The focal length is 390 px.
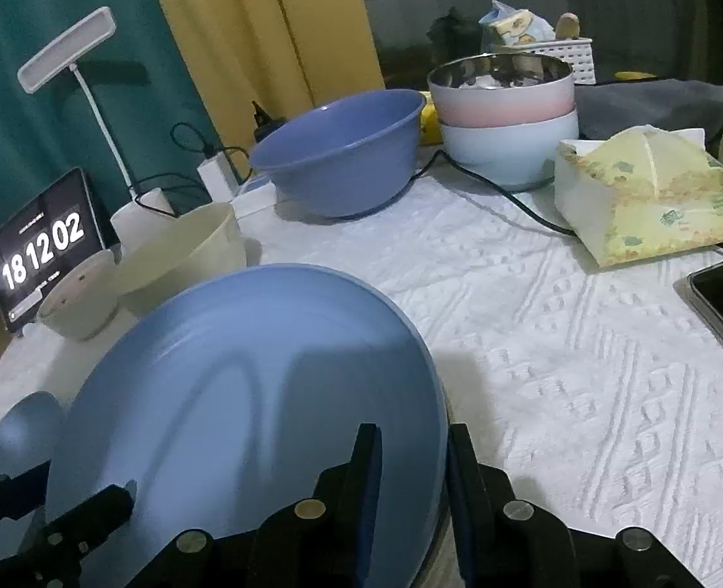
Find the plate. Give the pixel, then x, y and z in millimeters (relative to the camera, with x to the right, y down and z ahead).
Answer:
[236,392], at (-61, 46, 179)

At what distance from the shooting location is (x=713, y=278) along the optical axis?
15.2cm

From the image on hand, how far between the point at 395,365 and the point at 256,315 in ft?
0.285

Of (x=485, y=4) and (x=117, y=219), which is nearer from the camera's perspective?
(x=117, y=219)

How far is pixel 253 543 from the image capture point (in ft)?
0.204

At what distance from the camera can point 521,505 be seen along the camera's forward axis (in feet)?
0.224

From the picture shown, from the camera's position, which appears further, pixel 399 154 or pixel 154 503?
pixel 399 154

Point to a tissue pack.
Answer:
(653, 207)

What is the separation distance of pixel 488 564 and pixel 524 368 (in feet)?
0.408

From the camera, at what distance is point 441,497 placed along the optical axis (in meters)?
0.093

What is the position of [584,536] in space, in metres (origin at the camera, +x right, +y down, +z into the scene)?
(0.045, 0.050, 0.060)

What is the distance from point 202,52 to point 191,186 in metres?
0.204

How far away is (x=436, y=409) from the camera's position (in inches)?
4.64

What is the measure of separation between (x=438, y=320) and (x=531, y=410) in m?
0.078

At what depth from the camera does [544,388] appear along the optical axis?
15.9cm

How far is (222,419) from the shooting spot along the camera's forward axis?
0.562ft

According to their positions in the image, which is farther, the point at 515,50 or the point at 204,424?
the point at 515,50

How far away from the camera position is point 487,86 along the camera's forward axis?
0.978 feet

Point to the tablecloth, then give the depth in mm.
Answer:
(575, 362), 161 mm

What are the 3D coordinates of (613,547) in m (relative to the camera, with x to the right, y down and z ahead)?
(0.049, 0.050, 0.054)
